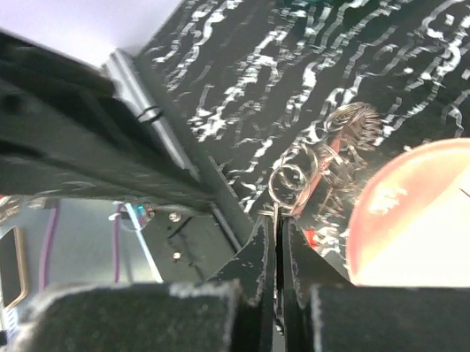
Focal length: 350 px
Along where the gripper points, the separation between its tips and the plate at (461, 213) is 0.100 metres.
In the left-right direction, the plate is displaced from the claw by 0.169 metres right.
